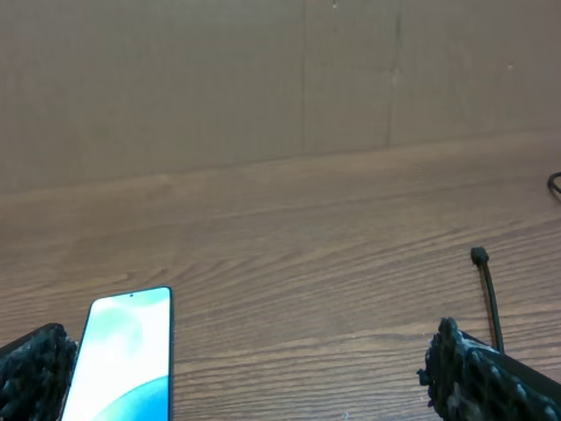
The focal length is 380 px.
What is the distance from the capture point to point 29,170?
568mm

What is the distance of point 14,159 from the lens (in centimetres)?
55.6

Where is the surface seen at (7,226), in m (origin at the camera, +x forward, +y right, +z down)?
(0.486, -0.369, 0.021)

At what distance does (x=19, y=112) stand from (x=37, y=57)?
0.286 ft

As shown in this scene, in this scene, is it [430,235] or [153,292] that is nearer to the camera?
[153,292]

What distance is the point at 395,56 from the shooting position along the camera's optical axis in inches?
23.57

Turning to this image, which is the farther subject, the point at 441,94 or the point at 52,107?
the point at 441,94

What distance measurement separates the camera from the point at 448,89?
641 mm

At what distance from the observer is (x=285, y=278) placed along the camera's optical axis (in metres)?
0.38

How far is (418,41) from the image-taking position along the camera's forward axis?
59.5 cm

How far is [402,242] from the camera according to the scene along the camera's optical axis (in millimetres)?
421

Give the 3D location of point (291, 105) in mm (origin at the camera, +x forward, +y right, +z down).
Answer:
(603, 16, -165)

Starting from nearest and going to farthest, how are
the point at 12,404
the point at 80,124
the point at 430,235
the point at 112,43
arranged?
the point at 12,404 < the point at 430,235 < the point at 112,43 < the point at 80,124

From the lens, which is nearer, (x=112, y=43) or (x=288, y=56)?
(x=112, y=43)

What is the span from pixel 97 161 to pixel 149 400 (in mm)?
434

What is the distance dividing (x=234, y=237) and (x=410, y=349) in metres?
0.22

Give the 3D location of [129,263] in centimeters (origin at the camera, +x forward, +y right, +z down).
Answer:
(40.6, -16.7, 5.8)

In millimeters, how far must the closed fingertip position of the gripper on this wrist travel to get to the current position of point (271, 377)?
207

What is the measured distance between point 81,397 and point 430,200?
43.7 centimetres

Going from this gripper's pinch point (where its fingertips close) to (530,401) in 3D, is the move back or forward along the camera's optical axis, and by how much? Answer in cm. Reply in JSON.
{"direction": "back", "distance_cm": 2.7}

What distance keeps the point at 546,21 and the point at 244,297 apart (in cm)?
64.4

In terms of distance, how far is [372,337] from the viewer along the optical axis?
31.1cm

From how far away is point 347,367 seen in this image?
28.7cm

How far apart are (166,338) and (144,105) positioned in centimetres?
38.0

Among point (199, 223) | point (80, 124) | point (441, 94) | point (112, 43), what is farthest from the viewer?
point (441, 94)

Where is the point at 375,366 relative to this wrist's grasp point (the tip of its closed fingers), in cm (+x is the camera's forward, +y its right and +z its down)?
(19.2, 7.8, 8.2)

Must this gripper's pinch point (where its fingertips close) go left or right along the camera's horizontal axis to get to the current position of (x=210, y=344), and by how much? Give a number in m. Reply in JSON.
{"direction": "left", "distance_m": 0.050}
